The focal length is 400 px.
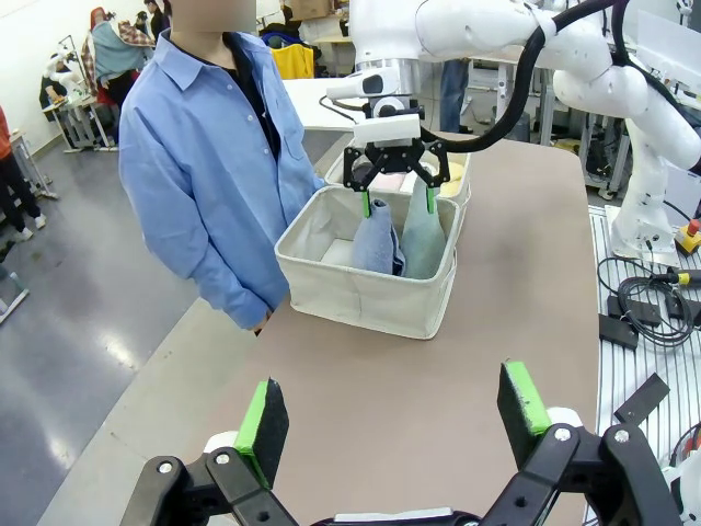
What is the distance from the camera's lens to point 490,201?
91.8 cm

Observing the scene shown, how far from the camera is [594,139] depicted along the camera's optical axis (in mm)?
2421

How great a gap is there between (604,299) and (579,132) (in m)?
2.44

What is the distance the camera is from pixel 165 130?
1.869 ft

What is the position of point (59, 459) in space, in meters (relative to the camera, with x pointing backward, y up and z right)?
(-1.383, -0.928, -1.395)

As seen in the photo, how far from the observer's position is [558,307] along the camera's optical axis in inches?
26.28

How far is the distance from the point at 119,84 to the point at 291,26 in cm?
216.5

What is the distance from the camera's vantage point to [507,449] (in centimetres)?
50.0

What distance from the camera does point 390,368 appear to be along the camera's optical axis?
0.63m

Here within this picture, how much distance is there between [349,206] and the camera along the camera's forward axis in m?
0.80

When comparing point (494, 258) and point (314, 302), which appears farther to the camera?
point (494, 258)

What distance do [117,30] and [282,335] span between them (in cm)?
363.3

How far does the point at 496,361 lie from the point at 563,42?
505 mm

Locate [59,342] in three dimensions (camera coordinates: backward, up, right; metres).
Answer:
(-1.935, -0.458, -1.762)

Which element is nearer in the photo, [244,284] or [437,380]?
[437,380]

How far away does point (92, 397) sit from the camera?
1643 millimetres

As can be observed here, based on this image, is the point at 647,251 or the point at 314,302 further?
the point at 647,251
